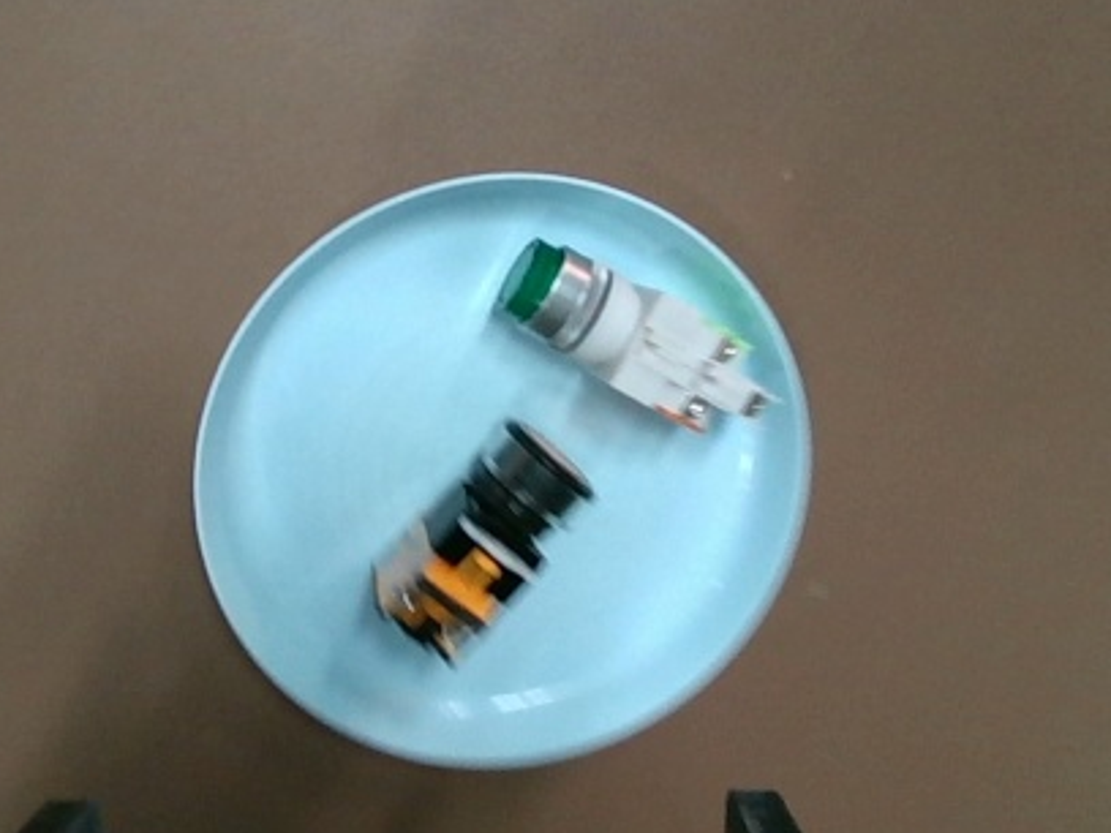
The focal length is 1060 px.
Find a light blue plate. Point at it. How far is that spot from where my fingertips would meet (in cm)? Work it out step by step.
Where the fingertips would meet: at (421, 818), depth ≈ 16.4 cm
Light blue plate: at (374, 368), depth ≈ 31.4 cm
Ahead = object depth - fingertip depth = 31.4 - 16.4 = 15.0 cm
Right of the fingertips ≈ -2.3 cm
Down from the fingertips ≈ -7.7 cm
Total distance = sqrt(ahead^2 + right^2 + down^2) = sqrt(15.0^2 + (-2.3)^2 + (-7.7)^2) = 17.0 cm
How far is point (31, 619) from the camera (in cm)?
32.0
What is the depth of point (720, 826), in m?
0.379
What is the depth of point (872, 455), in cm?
35.0
